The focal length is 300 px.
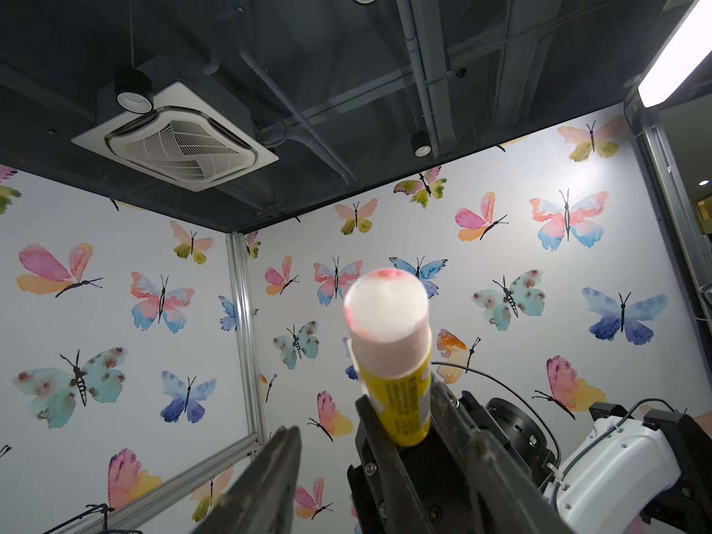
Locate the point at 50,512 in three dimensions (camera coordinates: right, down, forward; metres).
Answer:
(-0.441, 0.333, 0.463)

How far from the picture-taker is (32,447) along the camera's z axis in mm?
463

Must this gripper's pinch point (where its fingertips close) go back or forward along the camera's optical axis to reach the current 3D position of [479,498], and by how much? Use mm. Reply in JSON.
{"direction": "back", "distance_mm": 20}

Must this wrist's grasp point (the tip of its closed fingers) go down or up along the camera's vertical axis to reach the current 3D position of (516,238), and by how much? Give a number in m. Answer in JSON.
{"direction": "up", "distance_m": 0.111}

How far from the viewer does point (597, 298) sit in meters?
0.572

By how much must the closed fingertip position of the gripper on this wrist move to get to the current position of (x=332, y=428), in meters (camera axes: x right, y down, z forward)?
(-0.064, 0.326, 0.654)

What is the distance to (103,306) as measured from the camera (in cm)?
58.1

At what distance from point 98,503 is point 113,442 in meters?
0.080

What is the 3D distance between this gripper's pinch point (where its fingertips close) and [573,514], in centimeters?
25.6

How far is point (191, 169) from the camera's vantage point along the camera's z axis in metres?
2.232

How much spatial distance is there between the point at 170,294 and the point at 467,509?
0.728m

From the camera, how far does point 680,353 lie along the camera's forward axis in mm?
515

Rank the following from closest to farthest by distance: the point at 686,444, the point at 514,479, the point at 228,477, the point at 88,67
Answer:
the point at 514,479
the point at 686,444
the point at 228,477
the point at 88,67

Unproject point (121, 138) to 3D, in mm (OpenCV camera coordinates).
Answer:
(-1363, -704, 1874)

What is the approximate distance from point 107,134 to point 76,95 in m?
0.383

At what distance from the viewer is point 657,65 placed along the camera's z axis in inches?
18.22

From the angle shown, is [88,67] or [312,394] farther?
[88,67]

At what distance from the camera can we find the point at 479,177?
26.65 inches

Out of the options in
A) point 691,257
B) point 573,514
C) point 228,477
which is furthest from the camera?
point 228,477

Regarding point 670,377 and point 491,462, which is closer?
point 491,462

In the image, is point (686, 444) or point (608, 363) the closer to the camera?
point (686, 444)

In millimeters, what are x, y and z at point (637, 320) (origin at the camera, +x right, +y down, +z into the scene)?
(553, 98, 544)

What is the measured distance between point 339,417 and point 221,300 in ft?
1.373

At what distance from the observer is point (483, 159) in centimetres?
68.0

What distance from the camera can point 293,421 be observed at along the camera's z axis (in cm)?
78.9

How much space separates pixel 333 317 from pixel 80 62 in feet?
7.968

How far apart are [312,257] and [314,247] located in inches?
1.07
